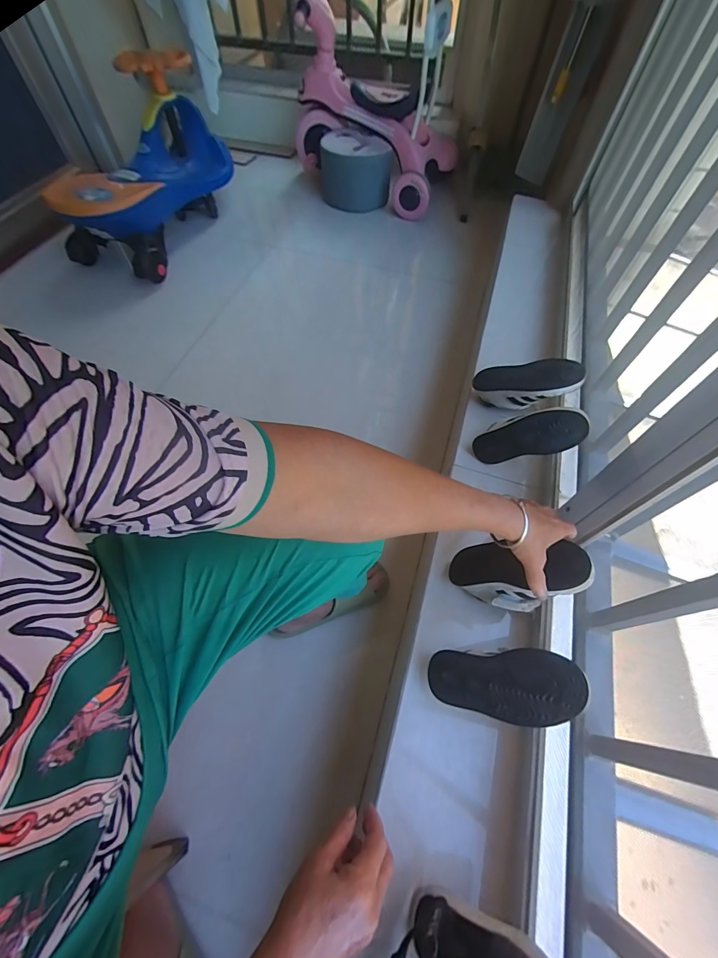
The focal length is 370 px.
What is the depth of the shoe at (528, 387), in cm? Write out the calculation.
Opposite edges: (472, 391), (585, 374)
Real size parallel to the image plane ≈ 22.0 cm
Size in the image = √((585 − 472)² + (391 − 374)²) = 114 px
Distance = focal length × real size / size in the image = 370 × 22.0 / 114 = 71.4 cm
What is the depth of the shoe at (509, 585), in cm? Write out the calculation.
Opposite edges: (448, 578), (594, 576)
Real size parallel to the image plane ≈ 20.0 cm
Size in the image = √((594 − 448)² + (578 − 576)²) = 146 px
Distance = focal length × real size / size in the image = 370 × 20.0 / 146 = 50.7 cm
